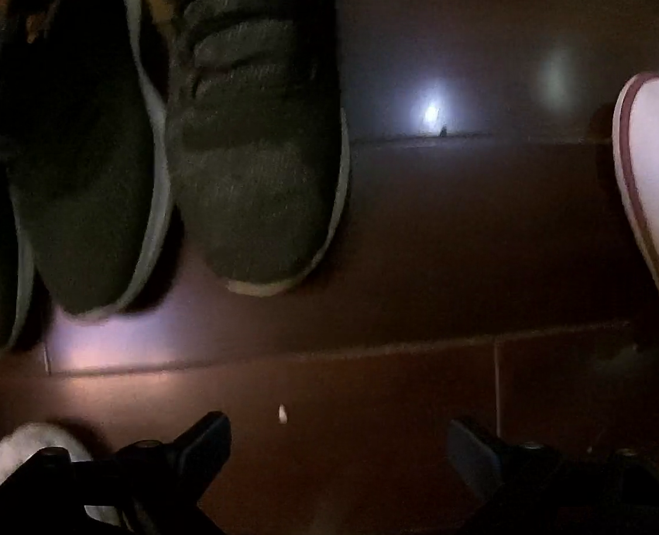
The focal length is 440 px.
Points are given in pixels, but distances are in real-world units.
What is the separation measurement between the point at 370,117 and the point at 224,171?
96mm

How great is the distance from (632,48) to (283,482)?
388 millimetres

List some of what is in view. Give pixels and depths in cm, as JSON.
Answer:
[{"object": "dark wooden floor", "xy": [402, 235], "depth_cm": 24.4}]

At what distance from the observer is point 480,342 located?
0.239 metres

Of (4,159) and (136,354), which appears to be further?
(136,354)

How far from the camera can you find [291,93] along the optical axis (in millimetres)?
187

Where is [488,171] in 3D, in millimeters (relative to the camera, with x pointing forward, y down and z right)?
(241, -58, 92)

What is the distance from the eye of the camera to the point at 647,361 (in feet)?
0.751

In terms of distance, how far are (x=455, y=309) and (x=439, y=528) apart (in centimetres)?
14.1

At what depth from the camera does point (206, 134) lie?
20.0cm

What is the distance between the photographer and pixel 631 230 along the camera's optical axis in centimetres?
23.3

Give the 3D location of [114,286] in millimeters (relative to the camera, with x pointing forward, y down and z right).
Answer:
(222, 7, -118)

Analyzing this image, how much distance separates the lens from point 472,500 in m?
0.236

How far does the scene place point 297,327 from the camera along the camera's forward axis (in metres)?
0.247

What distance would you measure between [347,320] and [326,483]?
10.1 cm

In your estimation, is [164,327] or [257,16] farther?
[164,327]

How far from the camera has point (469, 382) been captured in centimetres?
23.9
